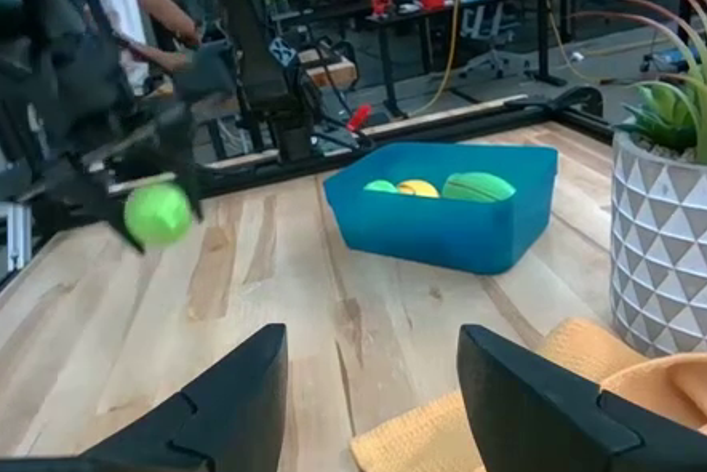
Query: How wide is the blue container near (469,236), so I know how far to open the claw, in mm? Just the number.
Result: 192
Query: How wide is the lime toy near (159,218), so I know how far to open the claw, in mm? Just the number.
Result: 46
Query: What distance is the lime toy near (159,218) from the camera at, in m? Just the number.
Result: 0.376
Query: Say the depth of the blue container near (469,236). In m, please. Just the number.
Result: 0.406
